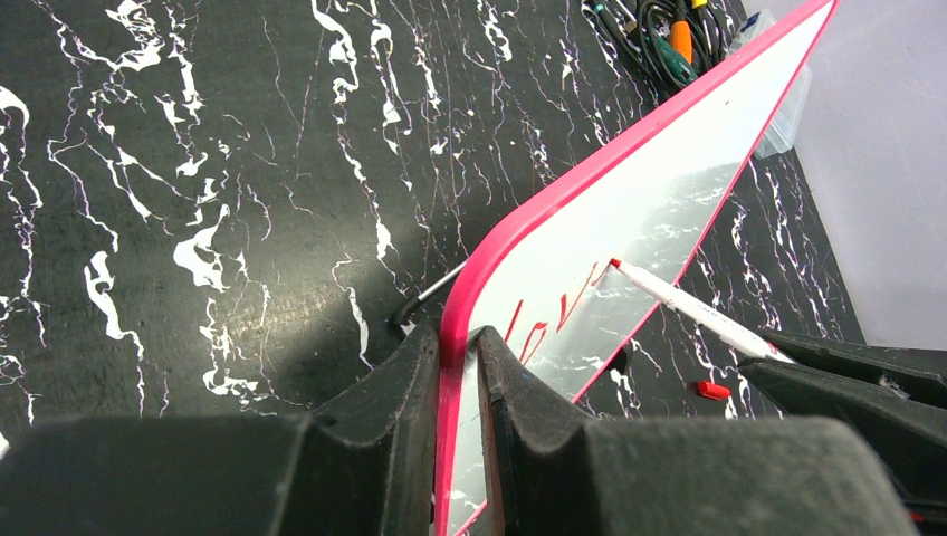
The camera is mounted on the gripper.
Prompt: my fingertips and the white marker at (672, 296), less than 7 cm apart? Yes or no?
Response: no

